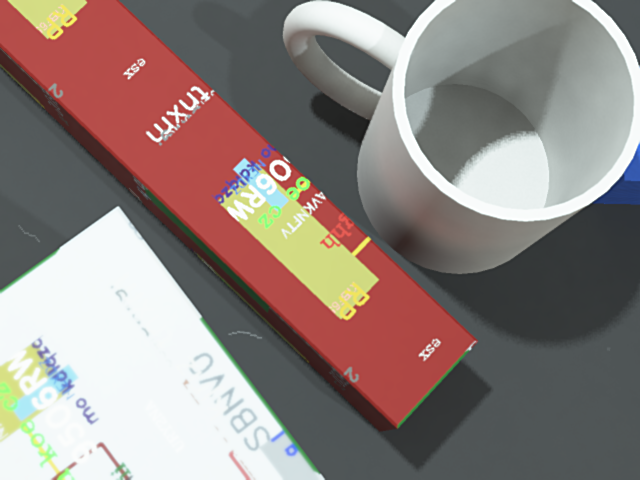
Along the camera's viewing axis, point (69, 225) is 15.6 in out.
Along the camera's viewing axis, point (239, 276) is 13.9 in out.
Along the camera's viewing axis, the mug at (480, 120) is 16.2 in out.
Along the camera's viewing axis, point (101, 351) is 9.3 in out.
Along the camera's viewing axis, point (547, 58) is 14.4 in out.
